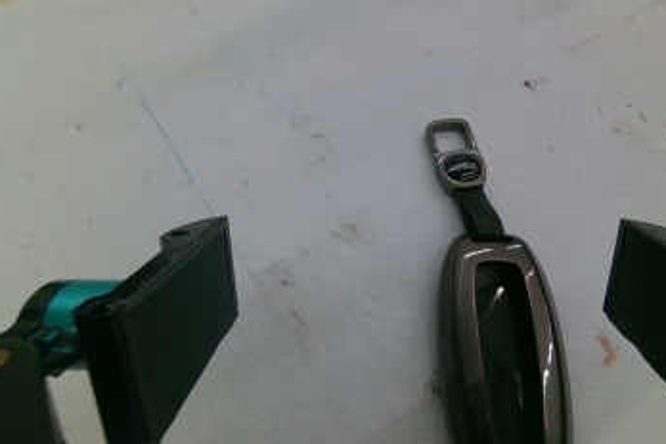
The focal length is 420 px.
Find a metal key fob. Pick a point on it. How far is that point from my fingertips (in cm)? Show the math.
Where the fingertips would meet: pixel (414, 242), depth ≈ 11.4 cm
Metal key fob: pixel (502, 353), depth ≈ 14.2 cm
Forward = object depth - fingertip depth = 14.2 - 11.4 = 2.8 cm
Right of the fingertips ≈ 3.3 cm
Down from the fingertips ≈ 4.0 cm
Total distance = sqrt(forward^2 + right^2 + down^2) = sqrt(2.8^2 + 3.3^2 + 4.0^2) = 5.9 cm
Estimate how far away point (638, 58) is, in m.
0.24
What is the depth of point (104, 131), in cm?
20.7
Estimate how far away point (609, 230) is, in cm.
17.7
